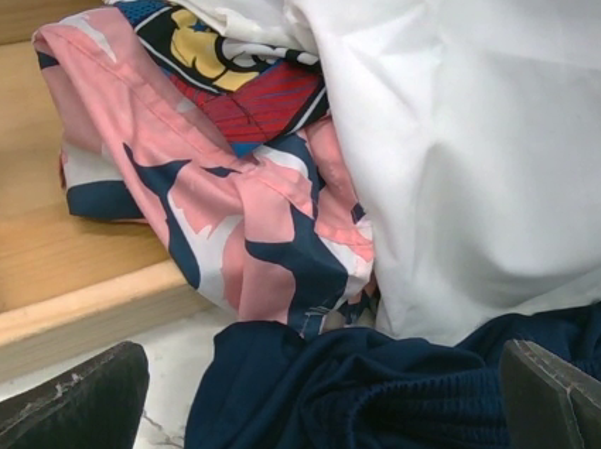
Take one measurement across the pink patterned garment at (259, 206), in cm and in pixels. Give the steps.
Actual span ~ 18.6 cm
Edge pixels: (54, 100), (372, 264)
Span in pixels = sqrt((372 - 54)**2 + (264 - 100)**2) = 358 px
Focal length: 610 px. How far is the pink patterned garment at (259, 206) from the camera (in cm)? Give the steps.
Distance = focal length * actual span / span in pixels = 610 * 18.6 / 358 = 31.7 cm
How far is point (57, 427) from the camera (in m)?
0.102
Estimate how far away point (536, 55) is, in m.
0.305
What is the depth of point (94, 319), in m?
0.307
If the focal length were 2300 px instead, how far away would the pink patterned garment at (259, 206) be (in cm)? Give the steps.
Distance = focal length * actual span / span in pixels = 2300 * 18.6 / 358 = 119.5 cm
